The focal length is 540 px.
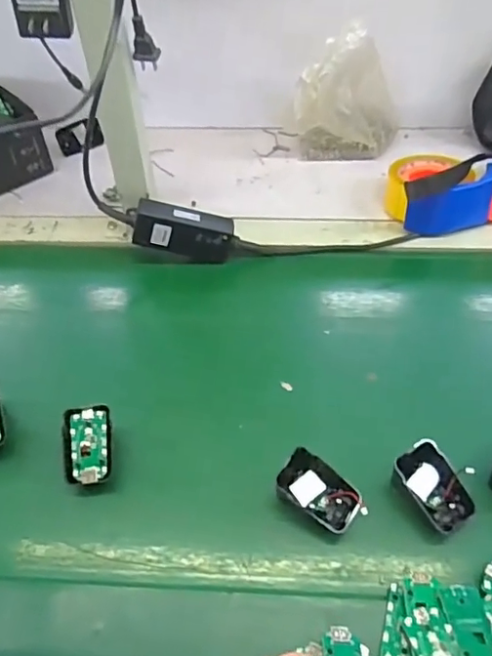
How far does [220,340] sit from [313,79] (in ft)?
1.218

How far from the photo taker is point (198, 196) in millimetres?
767

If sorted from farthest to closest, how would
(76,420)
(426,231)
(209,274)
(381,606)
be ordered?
(209,274) → (426,231) → (76,420) → (381,606)

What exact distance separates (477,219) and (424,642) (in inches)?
19.20

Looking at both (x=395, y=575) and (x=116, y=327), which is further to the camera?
(x=116, y=327)

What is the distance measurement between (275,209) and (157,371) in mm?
278

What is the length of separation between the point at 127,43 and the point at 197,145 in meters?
0.325

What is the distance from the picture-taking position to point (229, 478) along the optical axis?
70.4cm

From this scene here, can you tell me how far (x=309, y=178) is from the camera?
77.4cm

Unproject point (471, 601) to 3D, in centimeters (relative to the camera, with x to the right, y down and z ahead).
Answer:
(16.9, 20.5, 41.0)

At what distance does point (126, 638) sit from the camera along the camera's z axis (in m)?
0.415

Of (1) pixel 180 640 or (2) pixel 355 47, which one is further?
(2) pixel 355 47

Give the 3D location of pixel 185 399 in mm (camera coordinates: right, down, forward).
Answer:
(-80, 95, 723)

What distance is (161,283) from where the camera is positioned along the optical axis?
0.724 metres

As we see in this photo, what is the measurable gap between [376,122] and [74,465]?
623 millimetres

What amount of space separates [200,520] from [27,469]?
23.0 centimetres

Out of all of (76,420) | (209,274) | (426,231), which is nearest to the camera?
(76,420)

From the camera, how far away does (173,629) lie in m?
0.418

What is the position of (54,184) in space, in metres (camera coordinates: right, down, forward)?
(-0.278, -0.208, 0.785)

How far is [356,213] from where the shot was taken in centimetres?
73.6

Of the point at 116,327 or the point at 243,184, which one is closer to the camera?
the point at 116,327

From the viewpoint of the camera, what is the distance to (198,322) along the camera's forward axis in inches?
28.92

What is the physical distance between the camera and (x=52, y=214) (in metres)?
0.752
